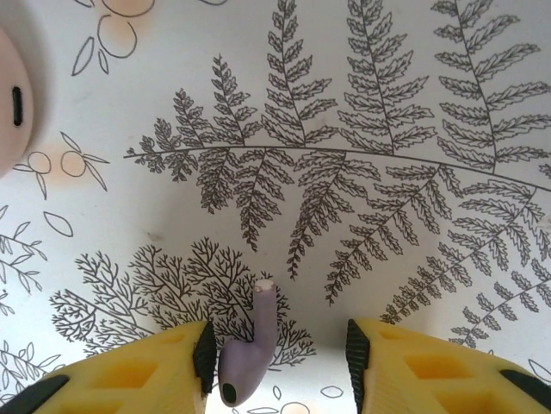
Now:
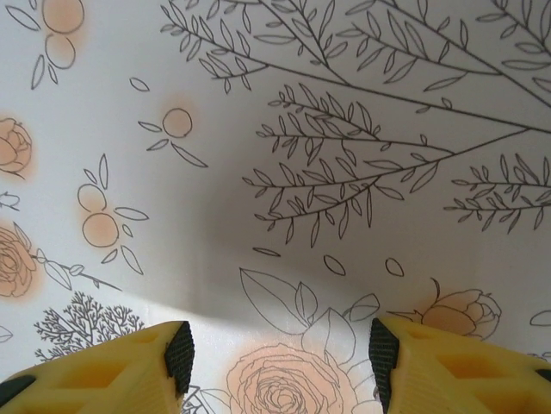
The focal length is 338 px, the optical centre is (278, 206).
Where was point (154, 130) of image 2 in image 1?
out of view
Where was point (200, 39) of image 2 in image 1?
out of view
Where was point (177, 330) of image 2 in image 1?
on the gripper
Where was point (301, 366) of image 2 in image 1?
out of view
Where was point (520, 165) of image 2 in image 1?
out of view
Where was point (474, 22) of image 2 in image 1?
out of view
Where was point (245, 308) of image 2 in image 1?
out of view
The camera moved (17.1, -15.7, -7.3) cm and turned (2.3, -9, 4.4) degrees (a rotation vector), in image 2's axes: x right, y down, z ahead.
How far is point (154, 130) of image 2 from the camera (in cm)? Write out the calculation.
Match in image 1: out of view, so can't triangulate
Depth by eye ≈ 9.2 cm
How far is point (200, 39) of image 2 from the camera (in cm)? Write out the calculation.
Match in image 1: out of view, so can't triangulate
Depth by eye ≈ 8.5 cm
